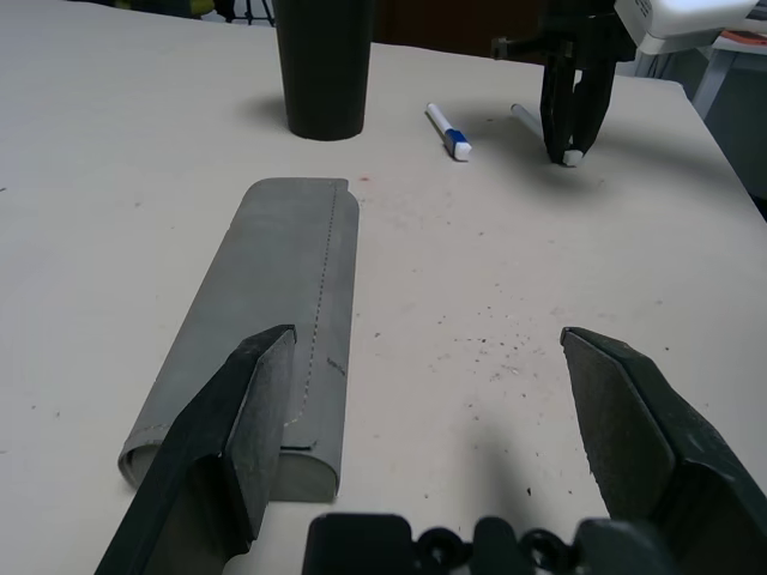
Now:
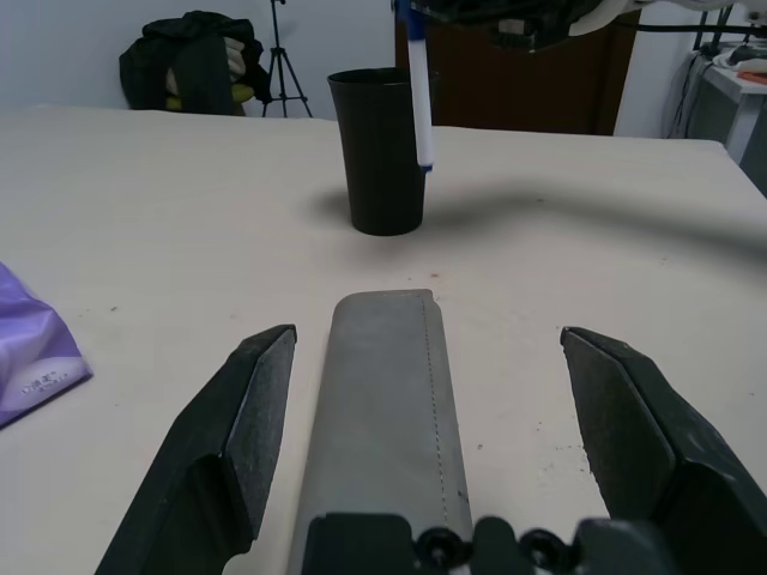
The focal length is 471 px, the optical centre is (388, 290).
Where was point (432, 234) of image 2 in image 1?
[370, 142]
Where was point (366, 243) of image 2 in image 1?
[300, 146]
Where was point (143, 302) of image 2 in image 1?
[42, 186]
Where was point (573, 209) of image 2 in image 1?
[521, 130]
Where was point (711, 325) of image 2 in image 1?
[634, 240]
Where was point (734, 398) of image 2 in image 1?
[641, 304]
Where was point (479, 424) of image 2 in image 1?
[382, 315]
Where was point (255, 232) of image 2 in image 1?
[182, 129]
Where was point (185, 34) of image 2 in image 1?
out of view
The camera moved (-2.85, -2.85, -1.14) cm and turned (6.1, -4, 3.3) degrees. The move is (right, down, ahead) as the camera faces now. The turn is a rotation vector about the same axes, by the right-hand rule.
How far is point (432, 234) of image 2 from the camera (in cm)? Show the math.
Same point in image 1: (370, 142)
Lens distortion: small
Without the rotation = (370, 142) rotated by (-6.1, 4, -3.3) degrees = (396, 196)
Disparity in y = 196 - 234 = -38 px
Pixels from centre = 196 - 290 = -94 px
Depth = (focal length * move down - pixels from centre * move ahead) / disparity = (471 * (-2.85) - (-94) * (-1.14)) / (-38) = (-1342.35 - 107.16) / (-38) = -1449.51 / (-38) = 38.1 cm
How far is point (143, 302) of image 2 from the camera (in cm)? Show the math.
Same point in image 1: (42, 186)
Lens distortion: too large to triangulate
Depth by eye: about 30.7 cm
